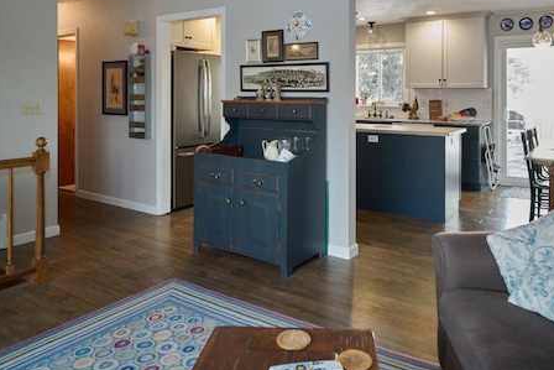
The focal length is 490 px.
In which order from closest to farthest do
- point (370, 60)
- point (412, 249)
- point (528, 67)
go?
1. point (412, 249)
2. point (528, 67)
3. point (370, 60)

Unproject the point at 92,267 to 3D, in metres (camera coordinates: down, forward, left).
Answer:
(0.64, 3.93, 1.42)

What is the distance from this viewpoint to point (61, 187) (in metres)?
7.38

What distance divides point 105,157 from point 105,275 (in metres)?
2.79

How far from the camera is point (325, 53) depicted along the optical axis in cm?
409

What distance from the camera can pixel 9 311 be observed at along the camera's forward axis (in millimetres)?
3147

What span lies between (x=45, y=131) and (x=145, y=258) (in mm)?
1691

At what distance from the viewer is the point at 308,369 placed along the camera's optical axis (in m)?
1.48

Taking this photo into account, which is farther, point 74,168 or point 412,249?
point 74,168

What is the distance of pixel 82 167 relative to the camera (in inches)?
259

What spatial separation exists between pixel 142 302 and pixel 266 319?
85 cm

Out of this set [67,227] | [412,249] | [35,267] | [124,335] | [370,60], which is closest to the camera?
[124,335]

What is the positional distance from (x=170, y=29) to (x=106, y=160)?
5.98ft

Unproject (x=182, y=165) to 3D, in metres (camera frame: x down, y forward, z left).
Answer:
(-0.23, 5.82, 1.09)

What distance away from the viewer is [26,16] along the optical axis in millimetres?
4604

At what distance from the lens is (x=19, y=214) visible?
472cm

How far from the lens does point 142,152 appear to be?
5765 millimetres

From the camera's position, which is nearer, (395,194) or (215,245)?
(215,245)

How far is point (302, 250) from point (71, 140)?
4877mm

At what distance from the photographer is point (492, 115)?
7.20 m

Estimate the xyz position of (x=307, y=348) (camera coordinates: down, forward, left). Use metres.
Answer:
(0.55, 1.65, -0.10)

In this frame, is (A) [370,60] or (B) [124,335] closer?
(B) [124,335]

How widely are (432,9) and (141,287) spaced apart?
545 cm
